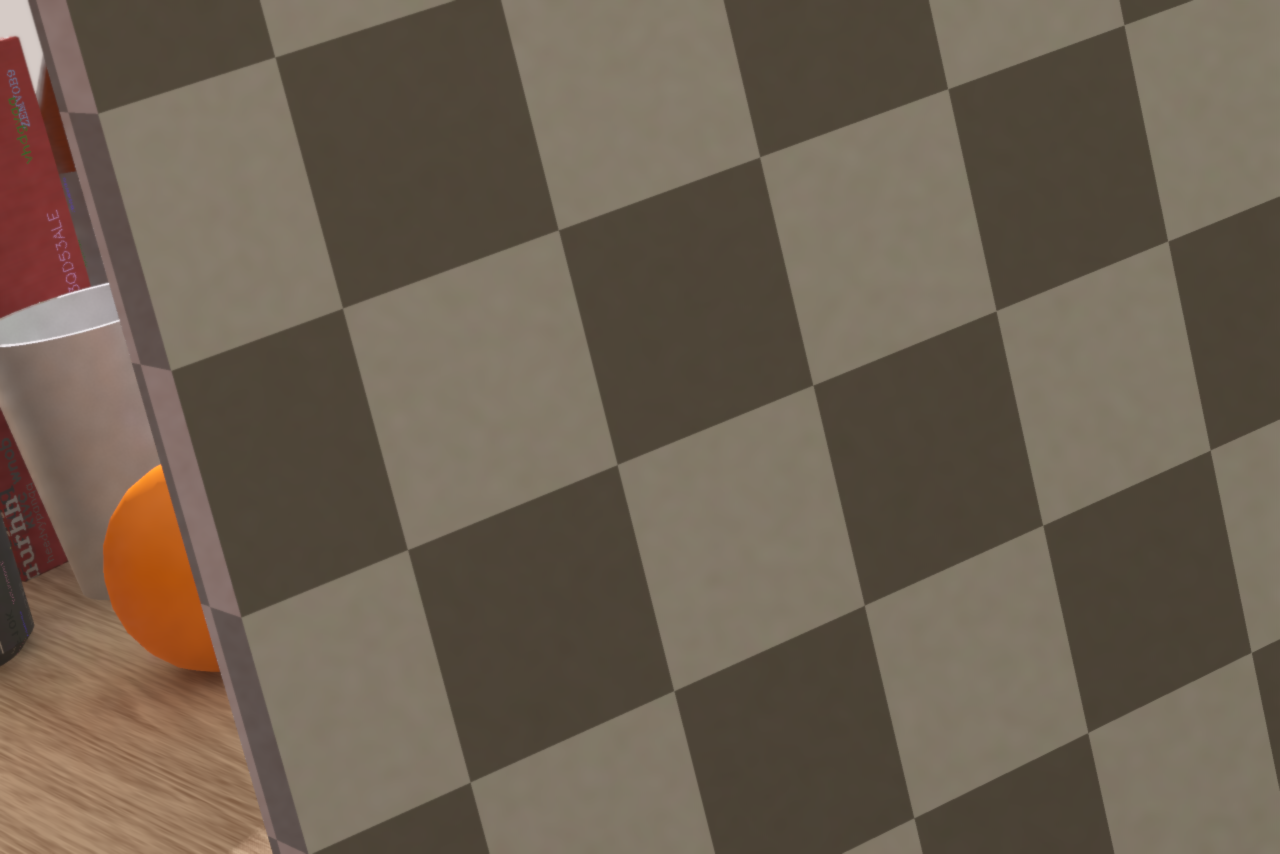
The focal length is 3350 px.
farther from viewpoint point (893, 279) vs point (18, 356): point (18, 356)
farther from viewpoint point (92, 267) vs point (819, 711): point (92, 267)
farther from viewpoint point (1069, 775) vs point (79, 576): point (79, 576)
